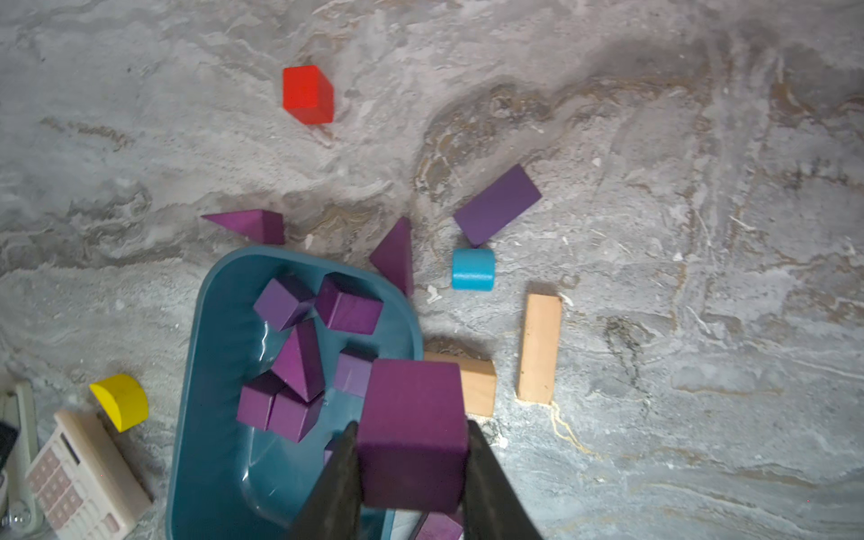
Please report the distance between the lens and the small purple brick at pixel (349, 312).
1. 51 cm
2. 24 cm
2
How far should the jaws open to grab the purple block at pixel (505, 199) (centimeters)?
3 cm
What is the depth value of the purple block at pixel (505, 199)?
1. 22 cm
2. 164 cm
3. 84 cm
4. 43 cm
1
